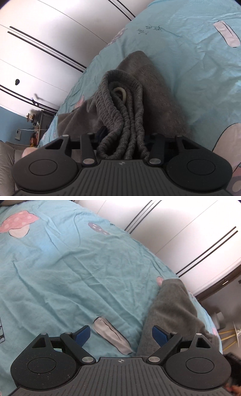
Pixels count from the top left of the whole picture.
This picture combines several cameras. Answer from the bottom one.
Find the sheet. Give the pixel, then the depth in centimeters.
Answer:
(68, 268), 20.1 centimeters

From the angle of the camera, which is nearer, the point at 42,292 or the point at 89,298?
the point at 42,292

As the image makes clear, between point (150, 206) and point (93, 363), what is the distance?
125.2 centimetres

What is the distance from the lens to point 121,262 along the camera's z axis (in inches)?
11.56

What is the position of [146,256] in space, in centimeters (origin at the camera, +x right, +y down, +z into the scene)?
(10.0, -16.7, 41.2)

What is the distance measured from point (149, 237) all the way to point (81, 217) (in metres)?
0.970

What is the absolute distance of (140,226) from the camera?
1008 mm

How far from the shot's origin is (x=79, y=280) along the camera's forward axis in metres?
0.204

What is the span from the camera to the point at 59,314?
0.491 feet

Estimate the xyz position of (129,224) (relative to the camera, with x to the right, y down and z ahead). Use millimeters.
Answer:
(86, -799, 1019)

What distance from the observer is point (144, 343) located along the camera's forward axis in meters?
0.172

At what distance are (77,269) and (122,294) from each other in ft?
0.362

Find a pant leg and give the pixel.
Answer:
(170, 308)

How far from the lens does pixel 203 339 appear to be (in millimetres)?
74

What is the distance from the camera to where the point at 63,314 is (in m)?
0.154

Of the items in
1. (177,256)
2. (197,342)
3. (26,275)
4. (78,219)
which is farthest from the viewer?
(177,256)

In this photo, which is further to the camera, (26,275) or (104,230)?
(104,230)

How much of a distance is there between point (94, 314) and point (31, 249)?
0.197m

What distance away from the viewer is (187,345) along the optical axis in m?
0.081
